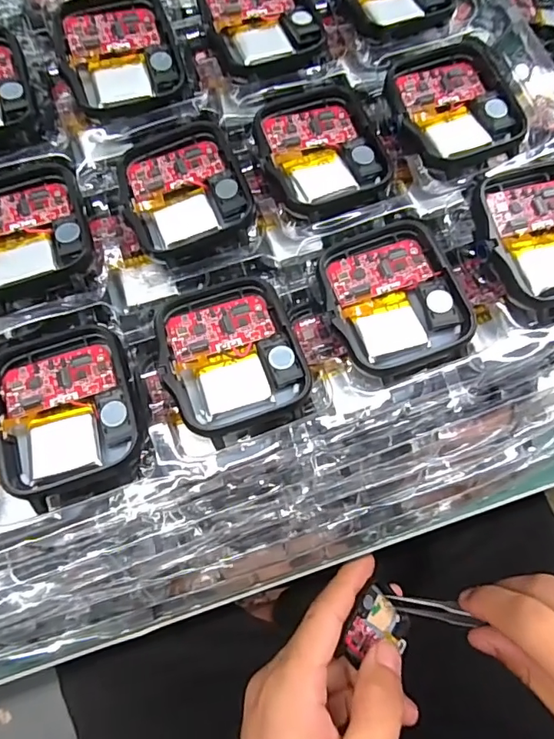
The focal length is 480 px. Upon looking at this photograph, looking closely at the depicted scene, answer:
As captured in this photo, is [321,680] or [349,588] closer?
[321,680]

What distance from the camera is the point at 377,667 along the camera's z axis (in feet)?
0.747

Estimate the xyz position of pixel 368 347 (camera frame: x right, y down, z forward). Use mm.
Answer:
(26, -6, 138)

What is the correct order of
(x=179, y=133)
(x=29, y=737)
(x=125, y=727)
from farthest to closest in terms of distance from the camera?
(x=29, y=737), (x=125, y=727), (x=179, y=133)

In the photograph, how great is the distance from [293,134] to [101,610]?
17.9 cm

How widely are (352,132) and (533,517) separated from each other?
1.758ft

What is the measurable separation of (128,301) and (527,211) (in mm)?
127

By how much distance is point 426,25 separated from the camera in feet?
0.559

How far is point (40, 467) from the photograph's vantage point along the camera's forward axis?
126 millimetres

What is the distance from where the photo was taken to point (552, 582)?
0.737 feet

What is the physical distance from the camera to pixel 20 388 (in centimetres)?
13.4

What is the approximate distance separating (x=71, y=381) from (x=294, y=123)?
109mm

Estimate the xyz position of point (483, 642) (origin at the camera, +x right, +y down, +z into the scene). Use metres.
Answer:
(0.101, 0.134, 0.237)

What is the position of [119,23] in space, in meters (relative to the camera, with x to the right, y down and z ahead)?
(-0.054, -0.118, 0.165)

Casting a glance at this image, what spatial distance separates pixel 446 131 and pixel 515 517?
0.494m

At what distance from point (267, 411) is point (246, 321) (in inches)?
1.09

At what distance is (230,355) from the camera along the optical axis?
0.138 m

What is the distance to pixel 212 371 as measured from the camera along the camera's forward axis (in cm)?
13.7

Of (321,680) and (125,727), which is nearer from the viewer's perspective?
(321,680)

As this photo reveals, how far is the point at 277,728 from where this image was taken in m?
0.205

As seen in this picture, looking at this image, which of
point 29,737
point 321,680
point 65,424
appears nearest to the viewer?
point 65,424

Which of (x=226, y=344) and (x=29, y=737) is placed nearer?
(x=226, y=344)

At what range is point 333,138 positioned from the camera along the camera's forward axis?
0.525 feet
